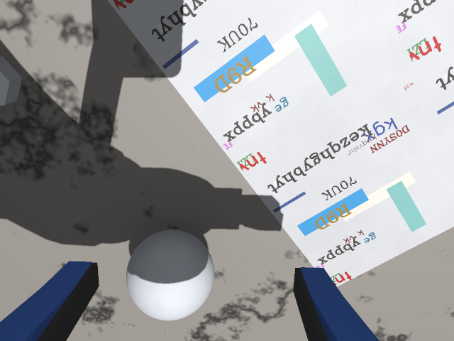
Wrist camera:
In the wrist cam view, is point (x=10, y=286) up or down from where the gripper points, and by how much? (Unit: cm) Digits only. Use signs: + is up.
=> -4.2
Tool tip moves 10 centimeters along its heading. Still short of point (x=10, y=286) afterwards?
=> no
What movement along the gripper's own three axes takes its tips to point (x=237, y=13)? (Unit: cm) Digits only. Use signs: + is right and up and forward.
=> [1.6, 10.2, 3.4]
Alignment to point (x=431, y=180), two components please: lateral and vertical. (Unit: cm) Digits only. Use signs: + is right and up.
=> [11.5, 2.6]
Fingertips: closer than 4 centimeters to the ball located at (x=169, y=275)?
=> yes
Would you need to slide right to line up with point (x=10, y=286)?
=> no
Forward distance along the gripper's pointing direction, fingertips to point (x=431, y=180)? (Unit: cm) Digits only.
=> 4.6
